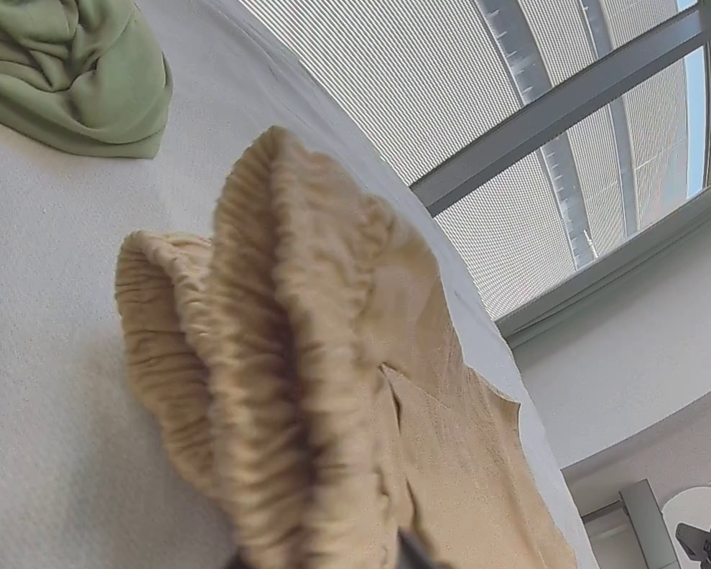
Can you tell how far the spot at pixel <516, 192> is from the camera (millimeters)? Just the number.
1535
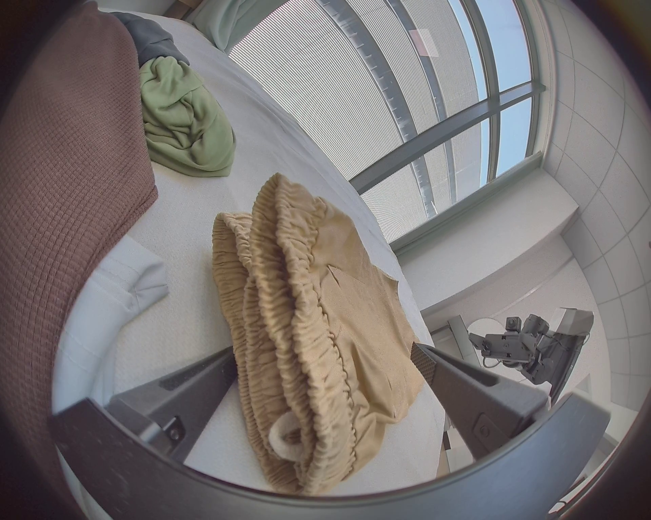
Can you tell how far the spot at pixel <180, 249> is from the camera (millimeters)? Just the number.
81
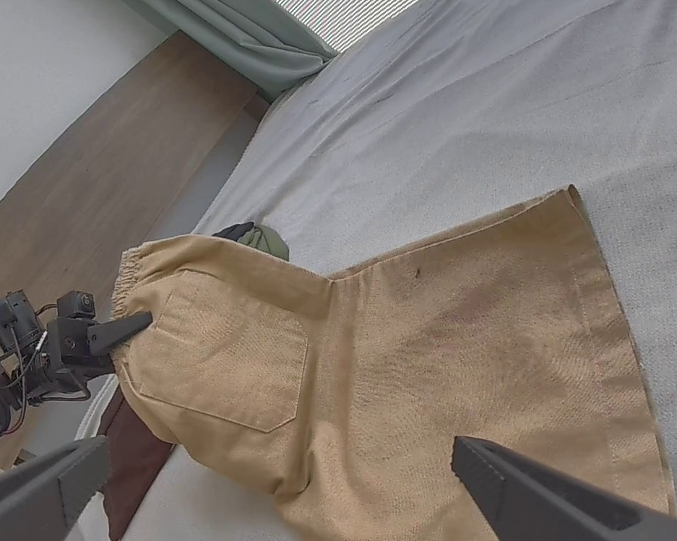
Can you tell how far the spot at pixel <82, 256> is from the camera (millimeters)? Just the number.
841
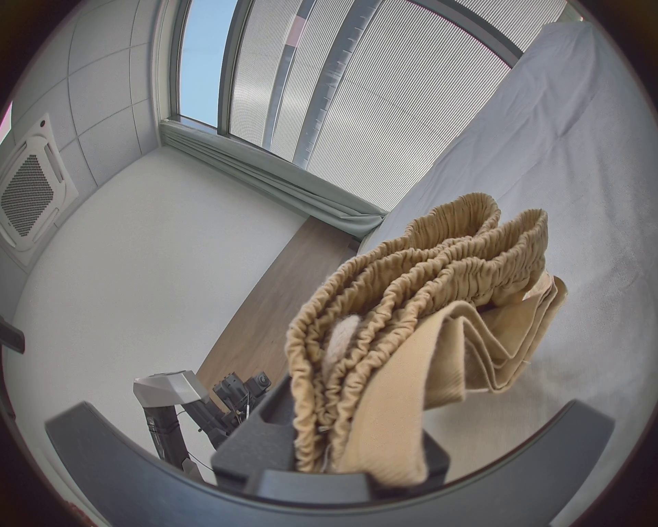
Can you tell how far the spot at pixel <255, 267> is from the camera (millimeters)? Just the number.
1099
